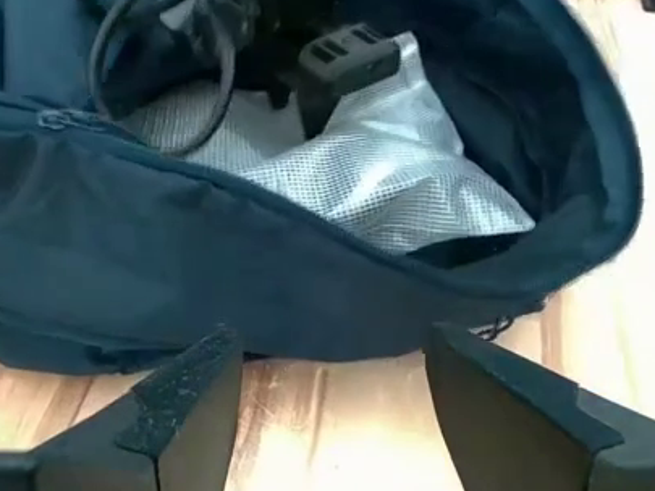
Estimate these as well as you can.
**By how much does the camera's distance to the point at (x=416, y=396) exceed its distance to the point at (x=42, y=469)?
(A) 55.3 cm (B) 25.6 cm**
B

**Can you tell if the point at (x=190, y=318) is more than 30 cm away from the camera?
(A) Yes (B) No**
B

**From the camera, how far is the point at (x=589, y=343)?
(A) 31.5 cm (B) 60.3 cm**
A

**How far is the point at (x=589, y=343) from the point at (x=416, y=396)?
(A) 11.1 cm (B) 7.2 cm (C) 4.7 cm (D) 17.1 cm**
A

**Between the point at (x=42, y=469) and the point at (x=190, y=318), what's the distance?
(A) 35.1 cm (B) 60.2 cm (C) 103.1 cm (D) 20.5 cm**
D

